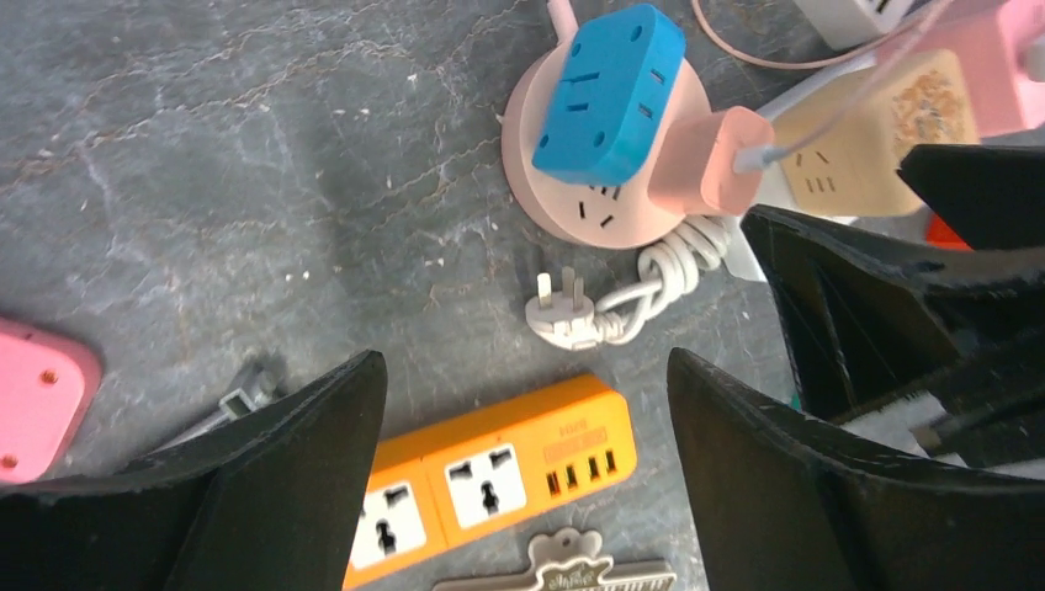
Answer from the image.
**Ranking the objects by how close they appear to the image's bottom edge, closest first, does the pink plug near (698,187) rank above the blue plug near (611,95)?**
Yes

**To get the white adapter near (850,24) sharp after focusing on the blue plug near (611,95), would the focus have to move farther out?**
Yes

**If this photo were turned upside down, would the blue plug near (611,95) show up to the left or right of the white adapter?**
Right

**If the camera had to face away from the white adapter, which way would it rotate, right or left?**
Left

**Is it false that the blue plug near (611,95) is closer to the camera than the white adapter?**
No

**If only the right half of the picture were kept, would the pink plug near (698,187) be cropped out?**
No

